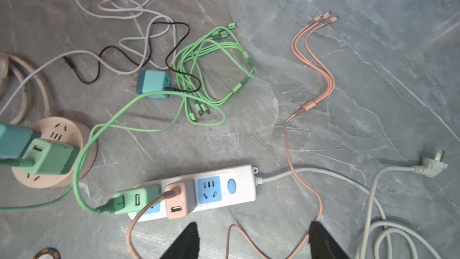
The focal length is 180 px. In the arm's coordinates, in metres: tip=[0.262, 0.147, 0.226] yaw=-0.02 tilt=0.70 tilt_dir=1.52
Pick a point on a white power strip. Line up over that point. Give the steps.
White power strip: at (237, 176)
Going straight down, the gripper lands at: (248, 192)
Offset right in the picture ≈ -0.017 m
Offset up in the picture ≈ 0.022 m
Picture right, in the arm's axes = (cos(yaw), sin(yaw)) = (cos(-0.02), sin(-0.02)) = (1.000, -0.020)
Picture up, in the arm's axes = (-sin(yaw), cos(yaw)) = (0.020, 1.000)
Move = offset right × picture right + offset up × picture up = -0.017 × (1.000, -0.020) + 0.022 × (0.020, 1.000) = (-0.017, 0.022) m
Goal = tip + move = (0.262, 0.147) + (-0.017, 0.022) = (0.245, 0.169) m
Distance to move = √((-0.017)² + 0.022²) = 0.028 m
Lined up before the move (within 0.02 m)? 0.028 ≥ 0.02, so no
